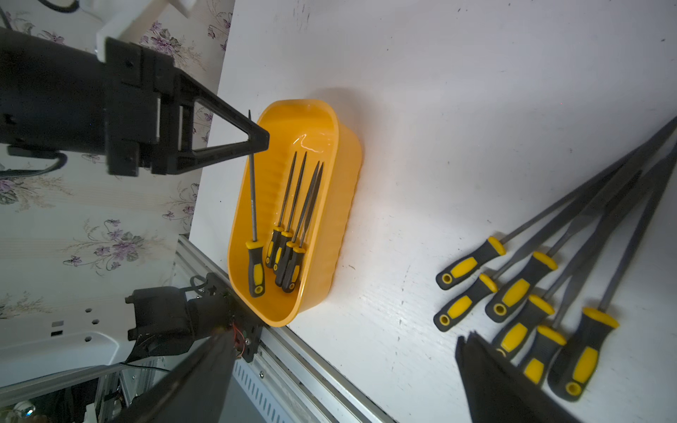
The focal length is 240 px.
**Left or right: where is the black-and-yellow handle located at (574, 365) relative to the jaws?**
right

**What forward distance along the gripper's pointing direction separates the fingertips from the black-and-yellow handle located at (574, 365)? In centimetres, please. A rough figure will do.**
4

